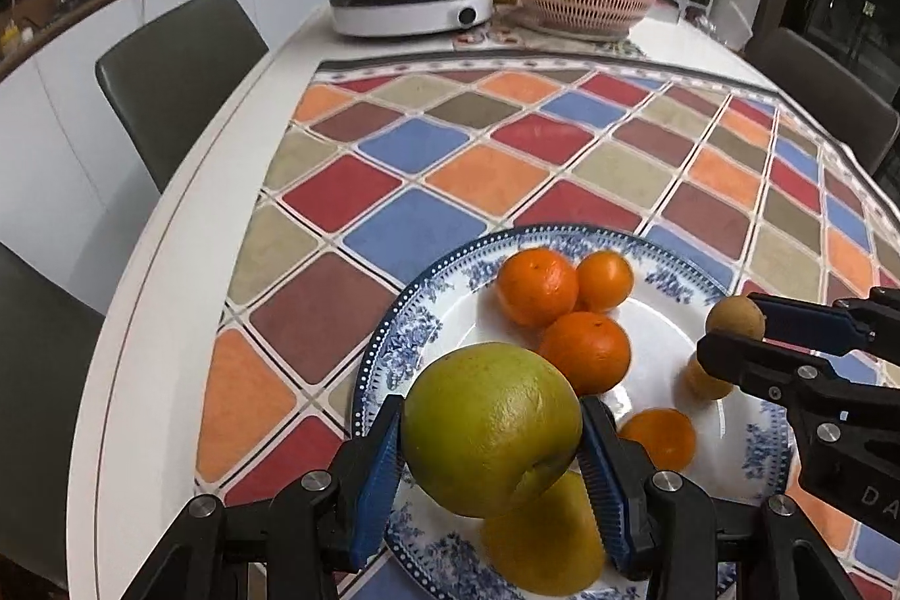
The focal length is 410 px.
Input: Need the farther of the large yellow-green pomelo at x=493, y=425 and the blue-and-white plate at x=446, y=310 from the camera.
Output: My answer is the blue-and-white plate.
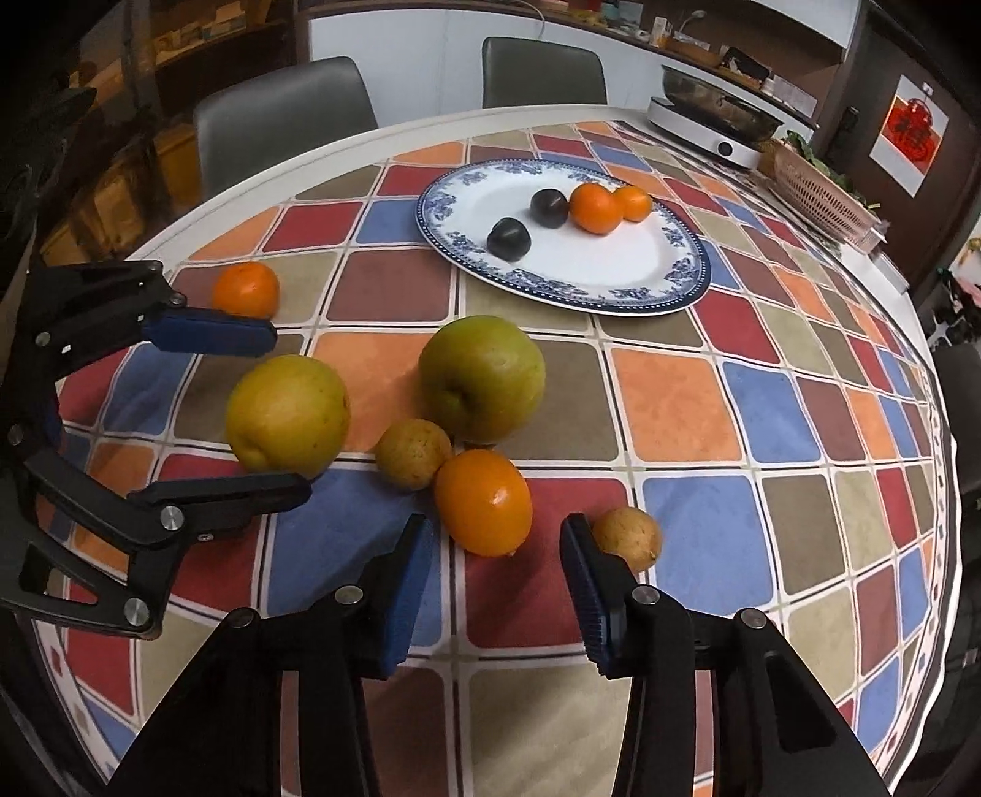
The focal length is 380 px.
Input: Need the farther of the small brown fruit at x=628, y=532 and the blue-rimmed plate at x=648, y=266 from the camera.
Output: My answer is the blue-rimmed plate.
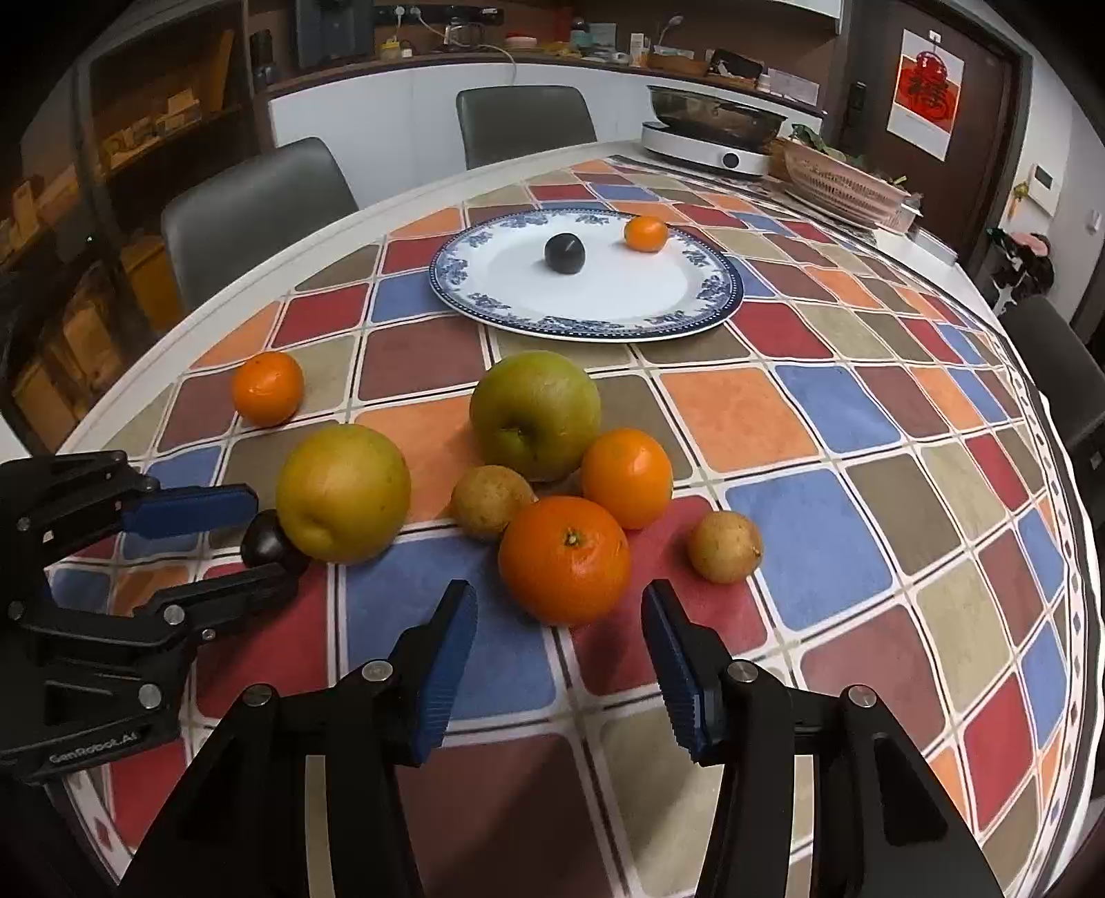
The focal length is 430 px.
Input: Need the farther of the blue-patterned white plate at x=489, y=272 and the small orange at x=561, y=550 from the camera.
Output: My answer is the blue-patterned white plate.
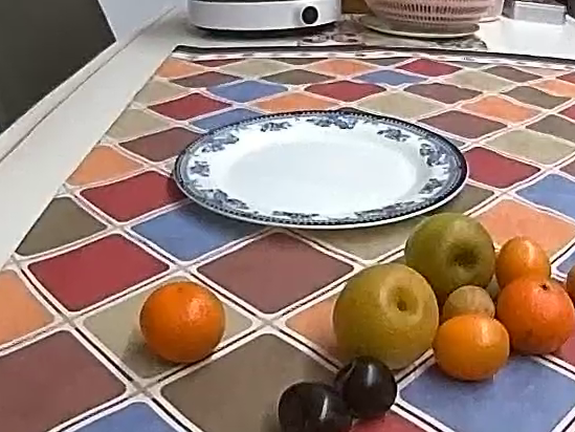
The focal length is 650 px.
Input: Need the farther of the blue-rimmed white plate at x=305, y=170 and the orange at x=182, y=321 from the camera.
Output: My answer is the blue-rimmed white plate.
